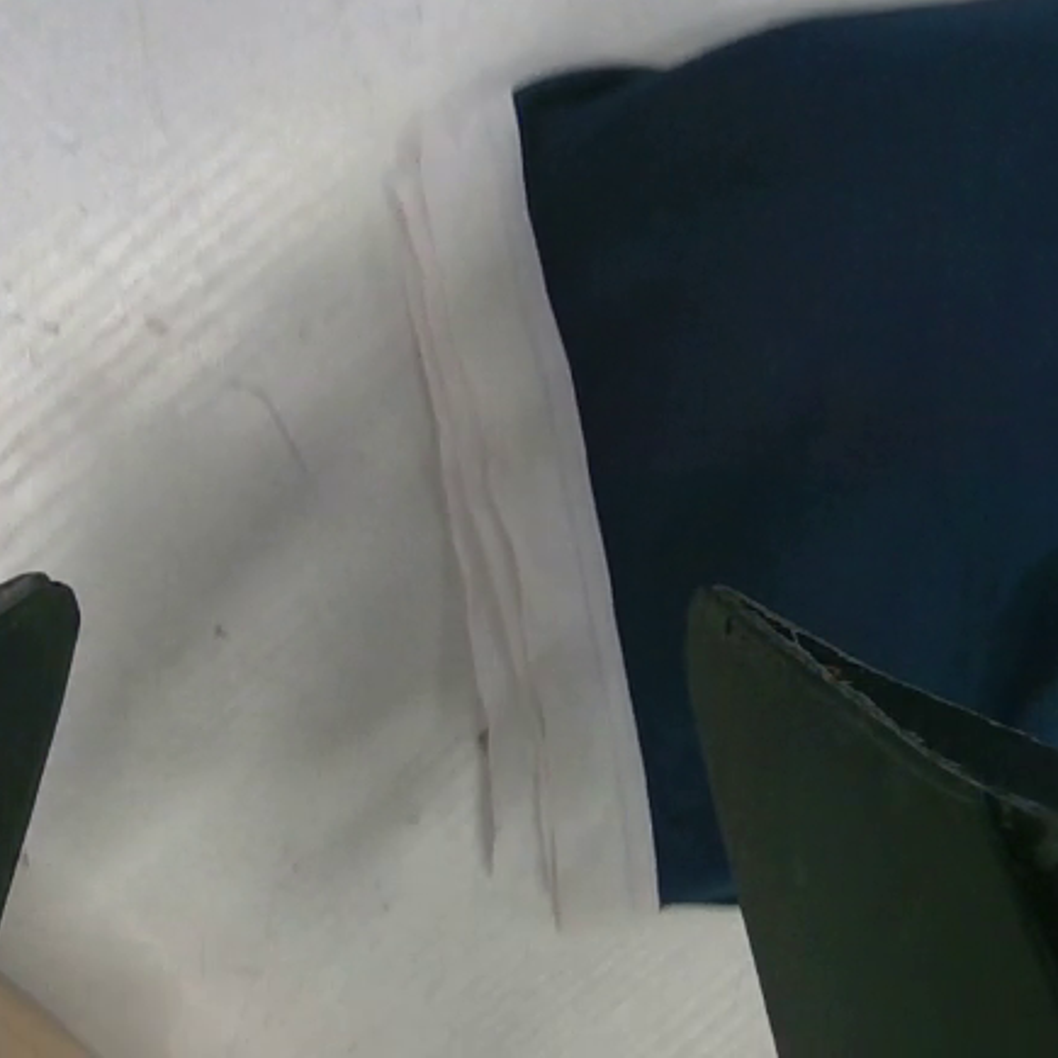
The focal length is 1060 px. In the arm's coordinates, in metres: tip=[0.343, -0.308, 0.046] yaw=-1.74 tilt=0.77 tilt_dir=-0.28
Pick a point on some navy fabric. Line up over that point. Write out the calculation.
Navy fabric: at (993, 256)
Going straight down, the gripper lands at: (361, 560)
Offset right in the image ≈ 0.108 m
Offset up in the image ≈ 0.053 m
Image right, in the arm's axes = (cos(yaw), sin(yaw)) = (cos(-1.74), sin(-1.74)) = (-0.168, -0.986)
Image up, in the arm's axes = (-sin(yaw), cos(yaw)) = (0.986, -0.168)
Move = offset right × image right + offset up × image up = 0.108 × (-0.168, -0.986) + 0.053 × (0.986, -0.168) = (0.034, -0.115) m
Goal = tip + move = (0.343, -0.308) + (0.034, -0.115) = (0.377, -0.423) m
Length of the move = √(0.034² + (-0.115)²) = 0.120 m
Lined up to begin with (within 0.02 m)? 0.120 ≥ 0.02, so no
